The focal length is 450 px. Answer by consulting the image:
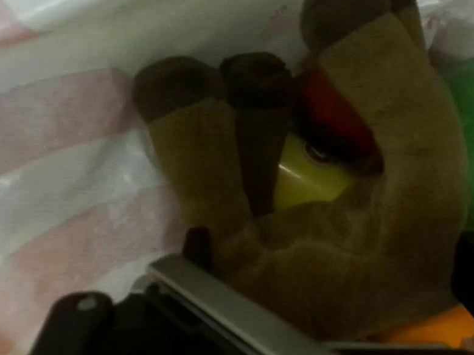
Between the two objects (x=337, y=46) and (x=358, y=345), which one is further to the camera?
(x=337, y=46)

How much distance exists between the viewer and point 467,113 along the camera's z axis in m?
0.159

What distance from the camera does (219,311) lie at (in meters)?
0.093

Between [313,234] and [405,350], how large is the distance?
58mm

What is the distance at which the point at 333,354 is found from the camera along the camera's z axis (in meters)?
0.079

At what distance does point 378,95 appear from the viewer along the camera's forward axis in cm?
13.7

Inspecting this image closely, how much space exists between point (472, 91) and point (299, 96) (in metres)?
0.063

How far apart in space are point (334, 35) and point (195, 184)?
2.60 inches

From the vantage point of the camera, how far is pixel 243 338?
0.277ft

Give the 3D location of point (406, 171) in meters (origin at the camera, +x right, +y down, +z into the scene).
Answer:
(0.052, -0.002, 0.136)

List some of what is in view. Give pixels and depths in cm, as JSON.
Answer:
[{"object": "brown plush moose", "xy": [371, 228], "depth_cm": 14.2}]

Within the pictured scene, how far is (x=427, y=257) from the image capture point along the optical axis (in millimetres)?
141

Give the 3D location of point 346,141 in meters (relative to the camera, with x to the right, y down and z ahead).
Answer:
(0.042, -0.014, 0.170)

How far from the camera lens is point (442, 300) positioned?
14.6 centimetres

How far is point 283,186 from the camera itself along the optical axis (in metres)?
0.171

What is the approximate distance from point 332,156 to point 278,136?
0.077ft

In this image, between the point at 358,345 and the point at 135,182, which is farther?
the point at 135,182
